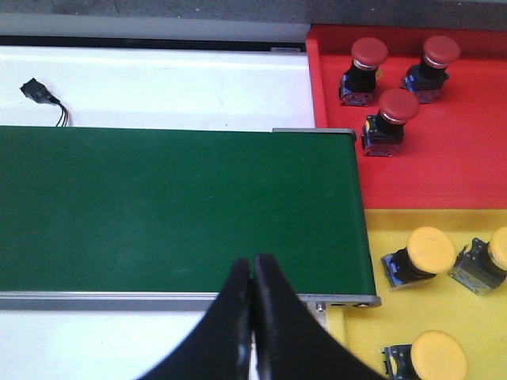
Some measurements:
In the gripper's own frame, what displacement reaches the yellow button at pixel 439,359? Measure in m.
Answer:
right: 0.125 m; down: 0.138 m; forward: 0.112 m
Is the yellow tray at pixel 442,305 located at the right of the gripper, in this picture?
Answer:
yes
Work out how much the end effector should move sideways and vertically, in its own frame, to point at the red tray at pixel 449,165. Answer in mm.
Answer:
right: 212 mm; down: 64 mm
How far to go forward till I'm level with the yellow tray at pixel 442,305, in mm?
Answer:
201 mm
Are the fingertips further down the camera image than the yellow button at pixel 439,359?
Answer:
no
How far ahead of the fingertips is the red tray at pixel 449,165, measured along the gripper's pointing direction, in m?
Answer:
0.312 m
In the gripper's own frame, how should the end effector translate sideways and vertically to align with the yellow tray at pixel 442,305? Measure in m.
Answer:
right: 0.170 m; down: 0.162 m
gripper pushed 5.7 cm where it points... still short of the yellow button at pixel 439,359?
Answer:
yes
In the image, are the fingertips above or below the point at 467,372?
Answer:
above
